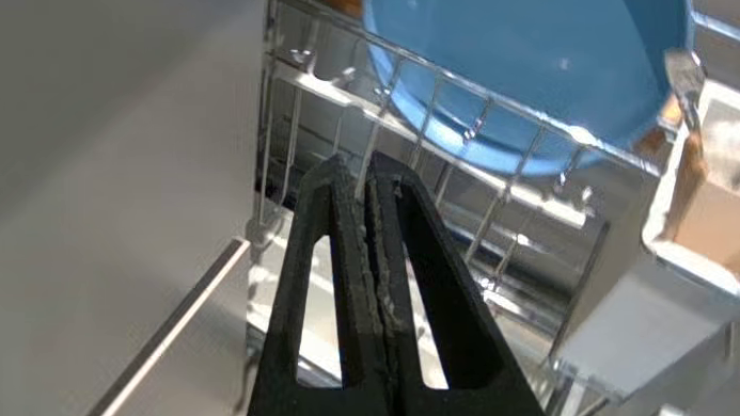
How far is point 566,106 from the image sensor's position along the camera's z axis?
1.600 feet

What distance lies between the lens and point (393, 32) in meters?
0.499

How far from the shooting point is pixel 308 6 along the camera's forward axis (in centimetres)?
50.0

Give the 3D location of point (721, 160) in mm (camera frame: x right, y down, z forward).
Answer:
(220, -31, 464)

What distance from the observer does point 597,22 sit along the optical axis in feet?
1.481

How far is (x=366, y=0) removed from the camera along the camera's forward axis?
0.475 meters

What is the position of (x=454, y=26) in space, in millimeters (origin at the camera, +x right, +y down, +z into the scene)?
(57, -127, 492)

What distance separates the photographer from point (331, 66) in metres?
0.546

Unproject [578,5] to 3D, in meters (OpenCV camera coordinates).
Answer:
(0.128, -0.127, 0.449)

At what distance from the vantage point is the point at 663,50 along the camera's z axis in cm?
43.3

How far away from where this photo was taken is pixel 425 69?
493 mm

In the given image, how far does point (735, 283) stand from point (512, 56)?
0.658 feet

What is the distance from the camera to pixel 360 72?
0.532 metres
